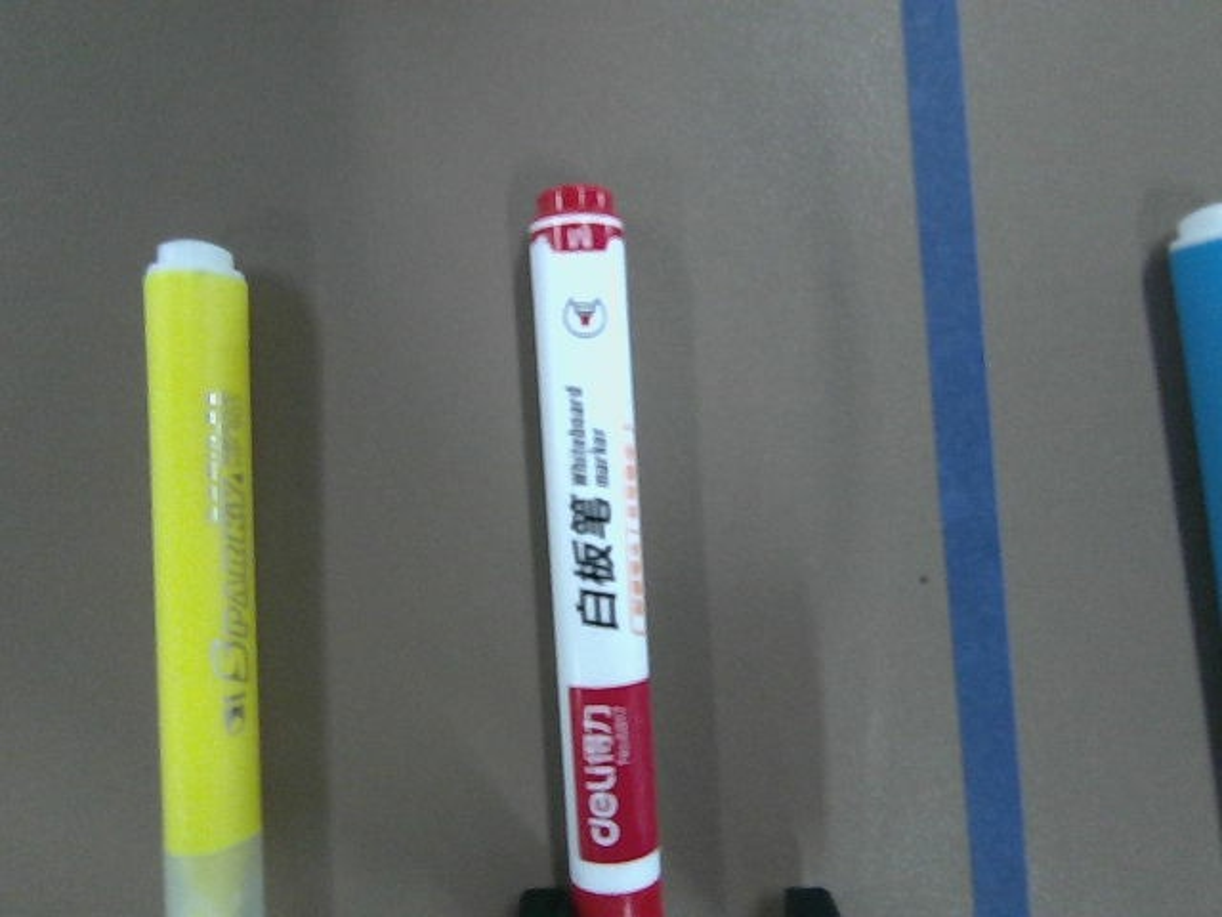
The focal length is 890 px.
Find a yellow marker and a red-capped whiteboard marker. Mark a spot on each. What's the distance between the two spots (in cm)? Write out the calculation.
Yellow marker: pixel (197, 319), depth ~ 14.4 cm
Red-capped whiteboard marker: pixel (579, 281), depth ~ 14.5 cm
Offset in the image plane ~ 6.2 cm
Depth offset = 14.5 - 14.4 = 0.1 cm
Distance = sqrt(offset in the image plane**2 + depth offset**2) = sqrt(6.2**2 + 0.1**2) = 6.2 cm
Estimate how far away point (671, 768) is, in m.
0.157
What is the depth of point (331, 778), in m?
0.157
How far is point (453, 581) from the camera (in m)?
0.157
